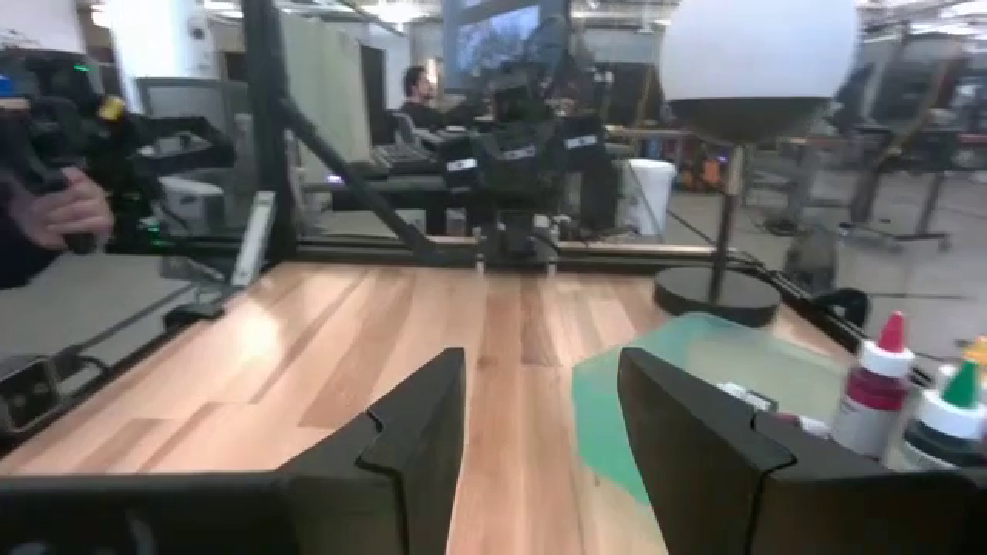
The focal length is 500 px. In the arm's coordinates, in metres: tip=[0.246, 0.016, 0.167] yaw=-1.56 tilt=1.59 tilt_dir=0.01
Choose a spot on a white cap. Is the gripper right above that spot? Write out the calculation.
White cap: pixel (885, 363)
Spot straight below the gripper: below the picture
Error right in the picture ≈ 0.251 m
Error up in the picture ≈ 0.190 m
Picture right, in the arm's axes = (cos(yaw), sin(yaw)) = (cos(-1.56), sin(-1.56)) = (0.011, -1.000)
Picture up, in the arm's axes = (-sin(yaw), cos(yaw)) = (1.000, 0.011)
Move = error right × picture right + error up × picture up = 0.251 × (0.011, -1.000) + 0.190 × (1.000, 0.011) = (0.193, -0.249) m
Goal = tip + move = (0.246, 0.016) + (0.193, -0.249) = (0.439, -0.233) m
Distance to move = √(0.193² + (-0.249)²) = 0.315 m
Lined up (within 0.02 m)? 0.315 ≥ 0.02, so no
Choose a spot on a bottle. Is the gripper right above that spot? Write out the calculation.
Bottle: pixel (875, 390)
Spot straight below the gripper: below the picture
Error right in the picture ≈ 0.250 m
Error up in the picture ≈ 0.189 m
Picture right, in the arm's axes = (cos(yaw), sin(yaw)) = (cos(-1.56), sin(-1.56)) = (0.011, -1.000)
Picture up, in the arm's axes = (-sin(yaw), cos(yaw)) = (1.000, 0.011)
Move = error right × picture right + error up × picture up = 0.250 × (0.011, -1.000) + 0.189 × (1.000, 0.011) = (0.192, -0.248) m
Goal = tip + move = (0.246, 0.016) + (0.192, -0.248) = (0.438, -0.232) m
Distance to move = √(0.192² + (-0.248)²) = 0.314 m
Lined up (within 0.02 m)? 0.314 ≥ 0.02, so no
